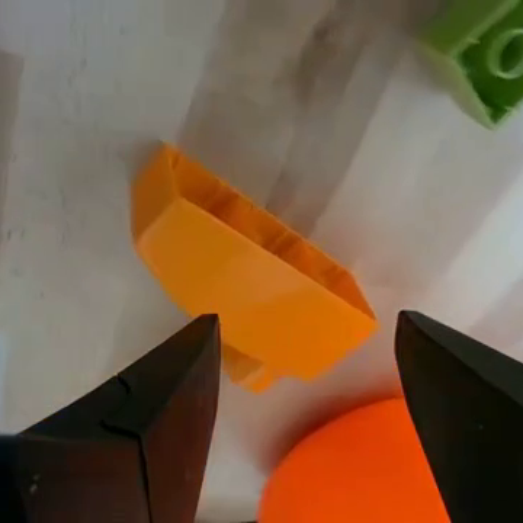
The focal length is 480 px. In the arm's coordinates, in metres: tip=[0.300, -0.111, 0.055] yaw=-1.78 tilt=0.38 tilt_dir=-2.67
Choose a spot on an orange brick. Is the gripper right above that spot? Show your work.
Orange brick: pixel (246, 297)
Spot straight below the gripper: (266, 214)
Offset right in the image ≈ -0.010 m
Offset up in the image ≈ -0.019 m
Image right, in the arm's axes = (cos(yaw), sin(yaw)) = (cos(-1.78), sin(-1.78)) = (-0.208, -0.978)
Image up, in the arm's axes = (-sin(yaw), cos(yaw)) = (0.978, -0.208)
Move = offset right × image right + offset up × image up = -0.010 × (-0.208, -0.978) + (-0.019) × (0.978, -0.208) = (-0.017, 0.014) m
Target = tip + move = (0.300, -0.111) + (-0.017, 0.014) = (0.283, -0.097) m
Distance to move = √((-0.017)² + 0.014²) = 0.022 m
Lined up (within 0.02 m)? 0.022 ≥ 0.02, so no
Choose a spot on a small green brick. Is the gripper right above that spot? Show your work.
Small green brick: pixel (501, 53)
Spot straight below the gripper: (266, 214)
Offset right in the image ≈ 0.067 m
Offset up in the image ≈ 0.047 m
Image right, in the arm's axes = (cos(yaw), sin(yaw)) = (cos(-1.78), sin(-1.78)) = (-0.208, -0.978)
Image up, in the arm's axes = (-sin(yaw), cos(yaw)) = (0.978, -0.208)
Move = offset right × image right + offset up × image up = 0.067 × (-0.208, -0.978) + 0.047 × (0.978, -0.208) = (0.032, -0.075) m
Target = tip + move = (0.300, -0.111) + (0.032, -0.075) = (0.332, -0.186) m
Distance to move = √(0.032² + (-0.075)²) = 0.082 m
Lined up (within 0.02 m)? 0.082 ≥ 0.02, so no
